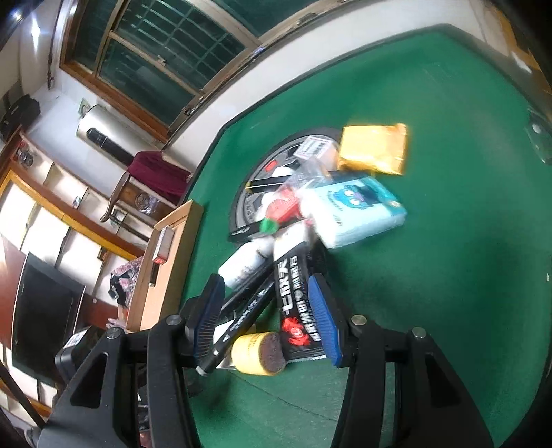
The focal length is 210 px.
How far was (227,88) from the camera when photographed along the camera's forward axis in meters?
1.218

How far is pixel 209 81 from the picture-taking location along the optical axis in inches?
51.47

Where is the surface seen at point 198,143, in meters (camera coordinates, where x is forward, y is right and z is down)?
(1.748, -0.601, -0.765)

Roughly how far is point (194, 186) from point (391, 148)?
1.853ft

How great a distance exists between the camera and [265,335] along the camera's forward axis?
14.7 centimetres

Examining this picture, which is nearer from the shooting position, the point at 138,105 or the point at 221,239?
the point at 221,239

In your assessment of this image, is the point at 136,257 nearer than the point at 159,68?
No

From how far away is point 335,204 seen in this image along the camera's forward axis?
155mm

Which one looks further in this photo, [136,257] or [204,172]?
[136,257]

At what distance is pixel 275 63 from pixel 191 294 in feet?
4.216

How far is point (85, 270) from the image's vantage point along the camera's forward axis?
141.1 cm

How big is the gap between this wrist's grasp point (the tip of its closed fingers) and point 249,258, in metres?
0.087

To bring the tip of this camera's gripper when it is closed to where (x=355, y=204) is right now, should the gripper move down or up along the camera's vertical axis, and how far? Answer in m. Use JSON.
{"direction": "up", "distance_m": 0.055}

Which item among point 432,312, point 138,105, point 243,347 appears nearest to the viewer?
point 432,312

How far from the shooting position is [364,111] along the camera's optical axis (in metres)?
0.254

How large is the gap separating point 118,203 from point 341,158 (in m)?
1.942

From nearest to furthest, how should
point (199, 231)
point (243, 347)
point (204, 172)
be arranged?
point (243, 347) → point (199, 231) → point (204, 172)

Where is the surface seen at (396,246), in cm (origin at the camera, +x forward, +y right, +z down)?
(15.0, 10.7, 1.5)

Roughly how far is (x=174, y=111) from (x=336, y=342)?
6.864ft

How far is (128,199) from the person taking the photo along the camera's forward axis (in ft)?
3.377

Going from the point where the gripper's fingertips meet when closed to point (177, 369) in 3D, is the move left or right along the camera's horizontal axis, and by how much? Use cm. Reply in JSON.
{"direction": "left", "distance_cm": 2.8}

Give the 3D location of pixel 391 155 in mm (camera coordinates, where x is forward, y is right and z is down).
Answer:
(174, 122, -72)

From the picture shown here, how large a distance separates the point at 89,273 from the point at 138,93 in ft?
5.737

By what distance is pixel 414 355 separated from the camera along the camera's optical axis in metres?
0.052

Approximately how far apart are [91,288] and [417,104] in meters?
2.290

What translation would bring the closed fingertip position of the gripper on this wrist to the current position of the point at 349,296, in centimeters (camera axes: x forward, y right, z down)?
(3.1, 6.8, 1.9)

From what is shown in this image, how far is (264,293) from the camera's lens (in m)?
0.184
